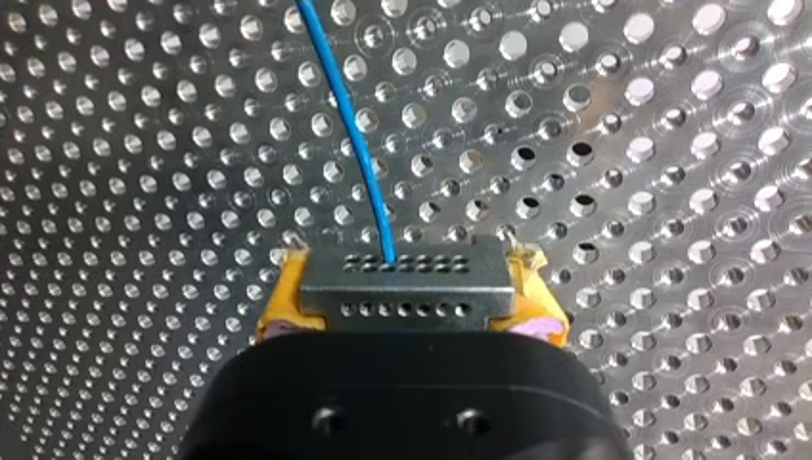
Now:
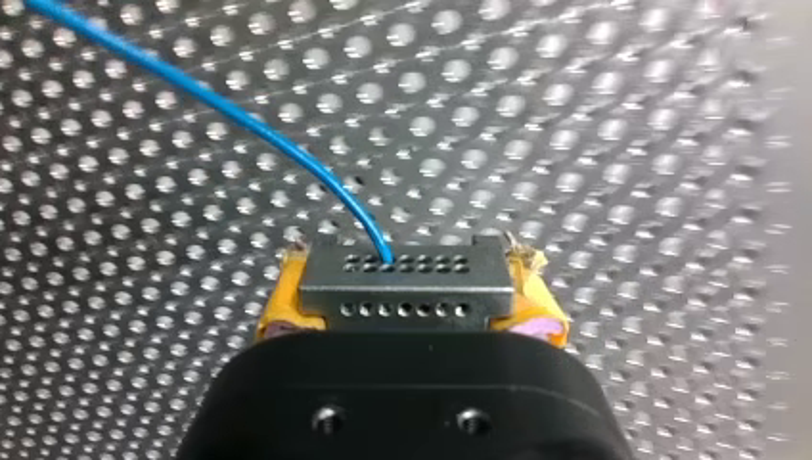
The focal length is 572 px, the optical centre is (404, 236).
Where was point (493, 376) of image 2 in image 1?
on the gripper
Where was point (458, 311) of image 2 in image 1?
moved
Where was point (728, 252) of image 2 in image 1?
out of view
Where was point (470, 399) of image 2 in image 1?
on the gripper
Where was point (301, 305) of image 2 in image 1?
on the gripper
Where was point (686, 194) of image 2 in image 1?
out of view
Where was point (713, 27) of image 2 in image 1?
out of view
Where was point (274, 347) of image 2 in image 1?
on the gripper
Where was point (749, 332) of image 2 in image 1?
out of view
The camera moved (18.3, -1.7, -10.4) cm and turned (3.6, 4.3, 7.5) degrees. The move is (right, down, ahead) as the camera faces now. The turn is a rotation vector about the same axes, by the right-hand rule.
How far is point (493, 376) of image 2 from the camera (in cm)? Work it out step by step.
Match in image 1: it moves with the camera, so can't triangulate
Depth ≈ 8.0 cm
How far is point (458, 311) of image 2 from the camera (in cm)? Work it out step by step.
Match in image 1: it moved, so can't triangulate
Depth ≈ 11.7 cm
